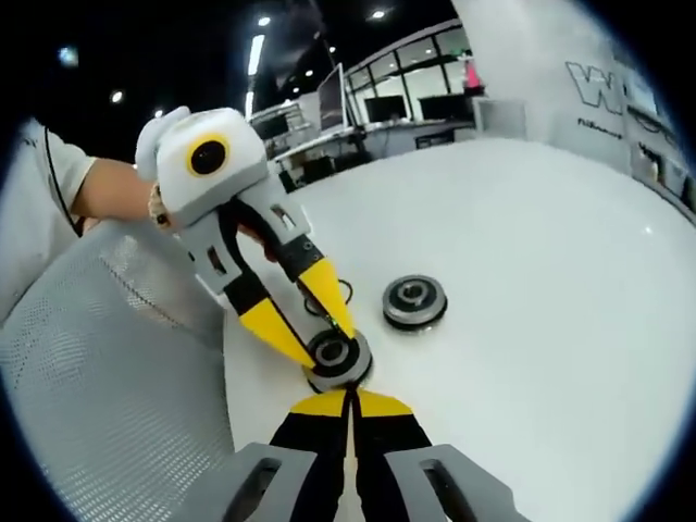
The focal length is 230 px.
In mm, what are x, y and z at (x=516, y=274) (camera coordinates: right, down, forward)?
(136, -2, 154)

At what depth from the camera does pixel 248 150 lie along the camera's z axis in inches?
4.64

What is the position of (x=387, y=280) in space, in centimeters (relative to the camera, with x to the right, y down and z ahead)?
(3.1, 0.2, 19.3)

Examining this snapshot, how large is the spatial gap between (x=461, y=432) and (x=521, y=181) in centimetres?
41.7

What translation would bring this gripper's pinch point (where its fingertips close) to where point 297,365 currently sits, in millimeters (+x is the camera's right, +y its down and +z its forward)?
(-41, -1, 23)

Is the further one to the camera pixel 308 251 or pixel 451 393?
pixel 308 251

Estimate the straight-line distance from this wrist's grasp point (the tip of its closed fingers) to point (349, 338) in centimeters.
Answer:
2.7

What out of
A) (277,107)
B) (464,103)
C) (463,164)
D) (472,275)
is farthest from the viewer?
(277,107)

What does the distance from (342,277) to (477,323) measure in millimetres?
125

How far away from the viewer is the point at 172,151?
84 mm

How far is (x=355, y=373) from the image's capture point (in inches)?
4.46

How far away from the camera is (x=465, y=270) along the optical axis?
0.18m

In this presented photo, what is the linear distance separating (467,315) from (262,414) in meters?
0.15

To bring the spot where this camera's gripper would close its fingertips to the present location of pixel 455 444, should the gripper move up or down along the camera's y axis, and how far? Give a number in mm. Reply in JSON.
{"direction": "down", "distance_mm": 20}

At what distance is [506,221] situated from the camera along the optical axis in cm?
21.7

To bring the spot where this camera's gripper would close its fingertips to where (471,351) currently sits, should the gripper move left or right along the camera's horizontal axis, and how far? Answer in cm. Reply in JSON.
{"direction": "right", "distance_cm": 6.9}

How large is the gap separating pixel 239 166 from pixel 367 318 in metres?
0.14

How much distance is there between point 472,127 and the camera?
5.436ft

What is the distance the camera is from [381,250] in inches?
9.09

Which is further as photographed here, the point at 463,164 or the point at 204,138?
the point at 463,164

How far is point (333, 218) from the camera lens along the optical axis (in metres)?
0.34

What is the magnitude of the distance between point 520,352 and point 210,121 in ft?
0.75

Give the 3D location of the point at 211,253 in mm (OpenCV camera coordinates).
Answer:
(-90, -15, 129)

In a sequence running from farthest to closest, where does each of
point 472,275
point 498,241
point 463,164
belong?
point 463,164 → point 498,241 → point 472,275

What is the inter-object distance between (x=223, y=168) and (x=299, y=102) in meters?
5.59

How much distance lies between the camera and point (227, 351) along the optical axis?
0.572ft

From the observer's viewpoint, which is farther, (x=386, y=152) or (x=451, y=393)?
(x=386, y=152)
